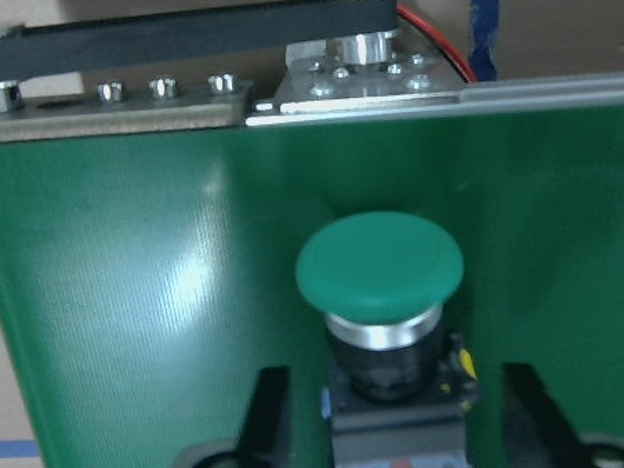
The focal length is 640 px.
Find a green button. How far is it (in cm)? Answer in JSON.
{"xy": [374, 268], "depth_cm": 14.4}
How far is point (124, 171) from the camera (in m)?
0.160
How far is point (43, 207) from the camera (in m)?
0.163
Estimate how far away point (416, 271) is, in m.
0.143
